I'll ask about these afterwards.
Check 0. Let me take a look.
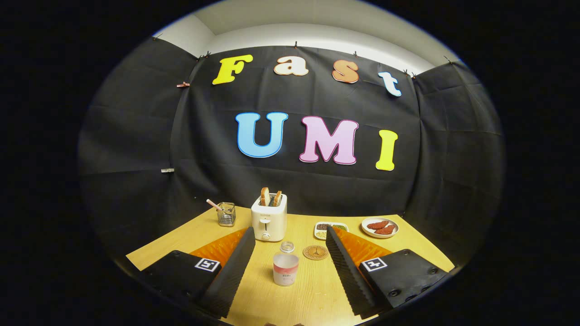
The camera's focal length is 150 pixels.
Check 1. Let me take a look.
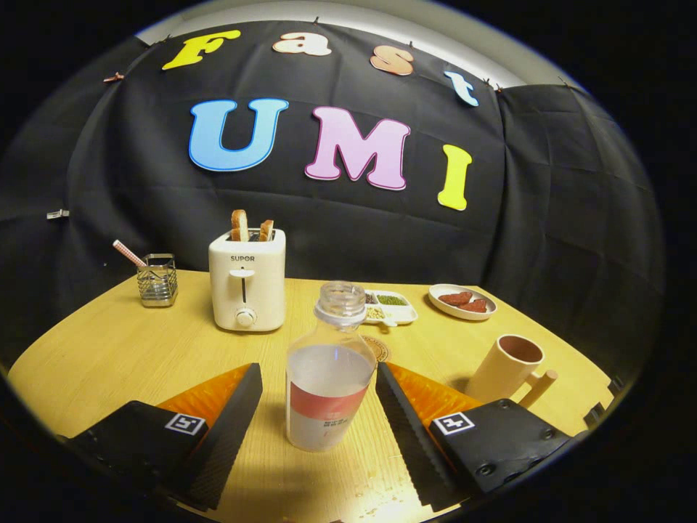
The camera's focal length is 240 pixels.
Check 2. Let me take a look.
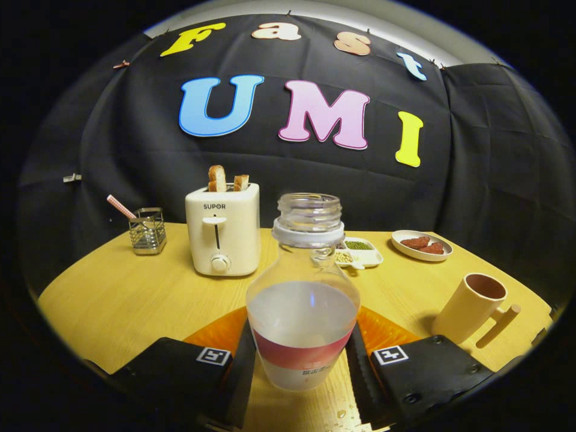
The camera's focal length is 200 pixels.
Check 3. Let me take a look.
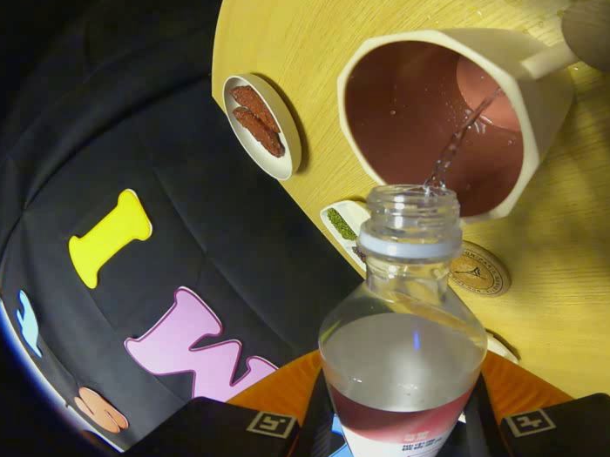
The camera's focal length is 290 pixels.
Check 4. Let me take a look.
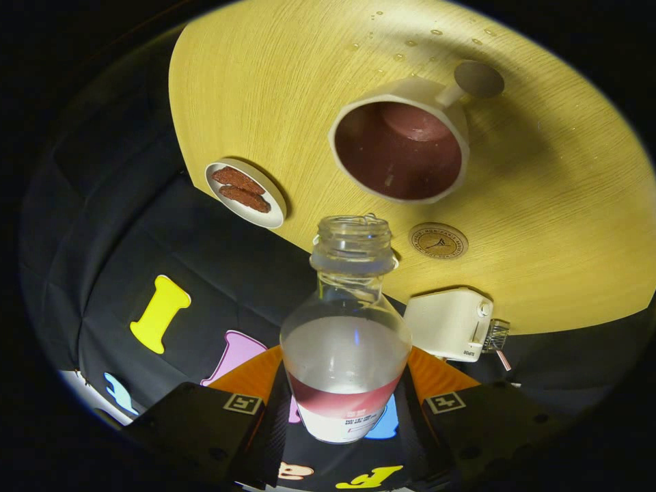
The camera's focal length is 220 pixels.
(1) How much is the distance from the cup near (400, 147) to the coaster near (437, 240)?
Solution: 20.7 centimeters
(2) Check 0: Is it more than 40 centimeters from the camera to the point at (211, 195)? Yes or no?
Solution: Yes
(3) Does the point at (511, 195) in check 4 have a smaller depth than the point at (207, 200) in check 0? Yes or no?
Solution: Yes
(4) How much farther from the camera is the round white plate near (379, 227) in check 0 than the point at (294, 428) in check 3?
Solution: 52.0 centimeters
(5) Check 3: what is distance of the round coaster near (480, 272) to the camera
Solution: 27.7 centimeters
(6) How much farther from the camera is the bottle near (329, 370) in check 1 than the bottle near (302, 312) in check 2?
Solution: 4.9 centimeters
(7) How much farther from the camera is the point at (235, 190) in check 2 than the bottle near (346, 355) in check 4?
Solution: 29.7 centimeters
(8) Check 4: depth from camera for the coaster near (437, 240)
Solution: 32.2 centimeters
